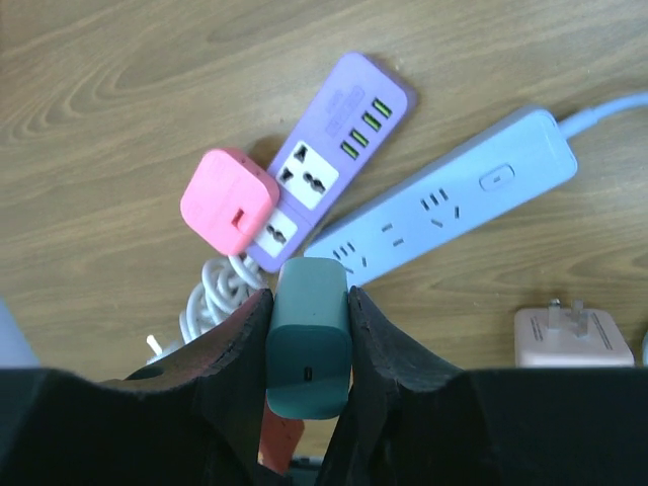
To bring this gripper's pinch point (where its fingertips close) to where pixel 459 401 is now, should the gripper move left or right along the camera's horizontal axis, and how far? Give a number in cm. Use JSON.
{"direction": "right", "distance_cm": 1.8}

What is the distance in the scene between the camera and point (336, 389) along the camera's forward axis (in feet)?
0.44

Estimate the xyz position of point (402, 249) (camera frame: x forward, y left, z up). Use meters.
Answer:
(0.262, -0.050, -0.002)

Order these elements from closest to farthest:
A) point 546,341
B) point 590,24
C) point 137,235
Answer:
point 590,24, point 546,341, point 137,235

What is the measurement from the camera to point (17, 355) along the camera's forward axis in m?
0.54

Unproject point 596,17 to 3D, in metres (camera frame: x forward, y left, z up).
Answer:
(0.206, -0.141, 0.119)

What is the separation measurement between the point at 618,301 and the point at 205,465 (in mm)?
282

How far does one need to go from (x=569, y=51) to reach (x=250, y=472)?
25.1 centimetres

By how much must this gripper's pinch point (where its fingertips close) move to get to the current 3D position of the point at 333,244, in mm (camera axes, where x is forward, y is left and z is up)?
(124, -10, 20)

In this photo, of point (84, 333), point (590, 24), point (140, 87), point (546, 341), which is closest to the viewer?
point (590, 24)

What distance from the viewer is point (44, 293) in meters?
0.46

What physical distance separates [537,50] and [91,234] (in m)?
0.40

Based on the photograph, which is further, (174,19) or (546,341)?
(174,19)

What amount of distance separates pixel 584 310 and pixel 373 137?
7.05 inches

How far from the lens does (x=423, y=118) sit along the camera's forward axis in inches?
9.95

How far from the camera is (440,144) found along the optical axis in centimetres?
25.6

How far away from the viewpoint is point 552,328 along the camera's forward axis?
0.25 meters

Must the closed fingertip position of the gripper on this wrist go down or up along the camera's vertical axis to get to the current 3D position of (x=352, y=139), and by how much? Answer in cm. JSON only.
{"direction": "up", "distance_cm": 8.3}

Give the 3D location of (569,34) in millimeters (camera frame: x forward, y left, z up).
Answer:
(212, -131, 113)

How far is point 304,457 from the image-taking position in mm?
416

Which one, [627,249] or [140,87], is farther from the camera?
[140,87]

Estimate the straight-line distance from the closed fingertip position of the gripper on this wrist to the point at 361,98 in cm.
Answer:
13.4

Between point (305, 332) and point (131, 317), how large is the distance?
0.36 m

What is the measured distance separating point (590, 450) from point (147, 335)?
45.5cm

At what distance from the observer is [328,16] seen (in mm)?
247

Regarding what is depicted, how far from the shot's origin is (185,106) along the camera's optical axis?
303 mm

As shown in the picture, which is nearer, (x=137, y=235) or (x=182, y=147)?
(x=182, y=147)
